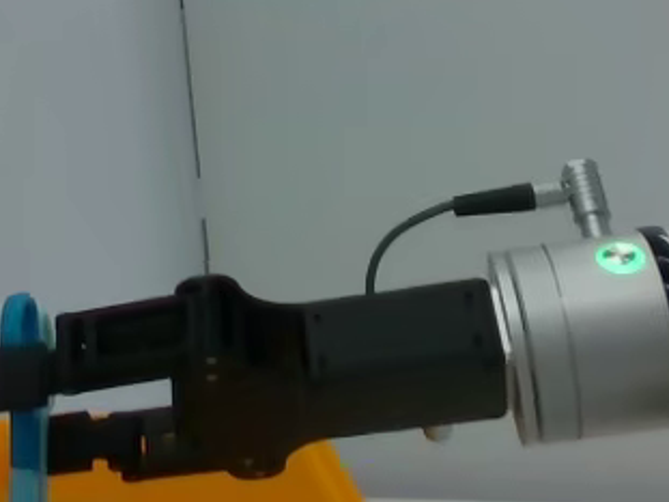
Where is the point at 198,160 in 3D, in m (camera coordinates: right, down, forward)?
(-0.102, -0.068, 0.986)

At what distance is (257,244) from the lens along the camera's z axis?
0.979 meters

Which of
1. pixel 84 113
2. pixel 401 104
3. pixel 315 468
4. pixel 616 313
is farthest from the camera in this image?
pixel 401 104

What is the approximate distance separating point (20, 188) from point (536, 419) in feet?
1.417

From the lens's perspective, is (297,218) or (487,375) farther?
(297,218)

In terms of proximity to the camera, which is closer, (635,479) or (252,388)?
(252,388)

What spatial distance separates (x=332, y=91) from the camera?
37.24 inches

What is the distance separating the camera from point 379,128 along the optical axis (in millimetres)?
937

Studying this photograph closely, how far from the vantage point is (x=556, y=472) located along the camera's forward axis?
924 millimetres

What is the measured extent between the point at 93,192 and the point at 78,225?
30 mm

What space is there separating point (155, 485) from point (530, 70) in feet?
1.362

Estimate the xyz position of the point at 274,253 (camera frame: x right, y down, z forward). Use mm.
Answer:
(-44, 2, 976)

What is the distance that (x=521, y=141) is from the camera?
904 millimetres

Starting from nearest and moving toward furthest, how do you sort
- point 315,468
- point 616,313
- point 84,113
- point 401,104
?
point 616,313
point 315,468
point 84,113
point 401,104

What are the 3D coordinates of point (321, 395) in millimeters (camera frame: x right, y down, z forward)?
(-4, 42, 385)

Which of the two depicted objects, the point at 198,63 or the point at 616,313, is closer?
the point at 616,313

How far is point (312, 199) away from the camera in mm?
961

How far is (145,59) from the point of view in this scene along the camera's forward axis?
35.63 inches

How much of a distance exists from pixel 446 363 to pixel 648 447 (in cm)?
55.3

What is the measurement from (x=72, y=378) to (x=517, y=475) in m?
0.582

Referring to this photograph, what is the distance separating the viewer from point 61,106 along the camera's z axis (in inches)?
31.00

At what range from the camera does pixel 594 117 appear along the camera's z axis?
887 mm

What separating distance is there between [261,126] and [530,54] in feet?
0.662
